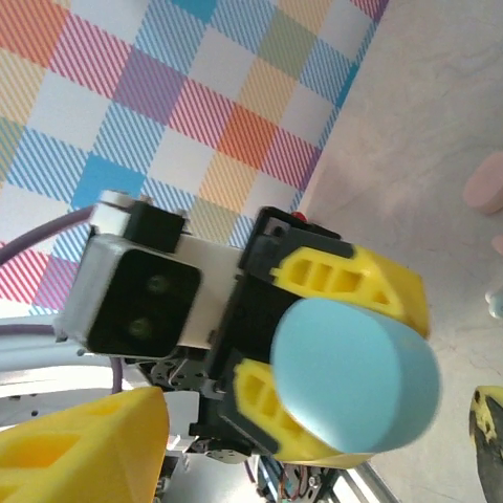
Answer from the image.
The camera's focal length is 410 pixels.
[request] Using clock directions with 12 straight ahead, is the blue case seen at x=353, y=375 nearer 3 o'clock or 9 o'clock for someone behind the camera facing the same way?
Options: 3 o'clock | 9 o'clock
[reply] 3 o'clock
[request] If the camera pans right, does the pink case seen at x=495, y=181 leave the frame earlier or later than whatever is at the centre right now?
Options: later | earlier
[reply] later
